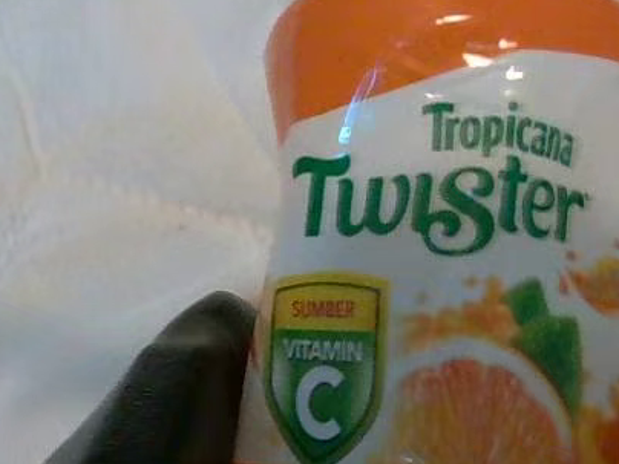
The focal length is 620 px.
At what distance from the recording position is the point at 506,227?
0.069m

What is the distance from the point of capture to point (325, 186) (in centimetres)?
7.6

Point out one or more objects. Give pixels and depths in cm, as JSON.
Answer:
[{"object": "bottle", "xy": [454, 305], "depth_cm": 6.8}]

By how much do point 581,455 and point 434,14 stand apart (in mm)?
54

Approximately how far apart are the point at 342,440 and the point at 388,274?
0.019m

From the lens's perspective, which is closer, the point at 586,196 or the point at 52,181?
the point at 586,196

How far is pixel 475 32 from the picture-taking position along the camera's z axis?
7.4 cm

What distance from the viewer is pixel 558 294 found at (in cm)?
6.9

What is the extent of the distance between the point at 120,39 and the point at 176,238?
0.042 m

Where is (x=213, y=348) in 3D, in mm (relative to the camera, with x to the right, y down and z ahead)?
(-12, 14, 77)

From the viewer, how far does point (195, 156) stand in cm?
12.0

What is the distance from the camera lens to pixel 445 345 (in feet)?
0.217

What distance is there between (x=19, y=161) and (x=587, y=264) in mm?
104

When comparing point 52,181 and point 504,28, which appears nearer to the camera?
point 504,28

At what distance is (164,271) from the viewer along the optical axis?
0.117 metres

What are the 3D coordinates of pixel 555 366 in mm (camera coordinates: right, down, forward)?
(27, 15, 66)

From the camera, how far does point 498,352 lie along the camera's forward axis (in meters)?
0.066

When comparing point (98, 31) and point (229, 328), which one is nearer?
point (229, 328)
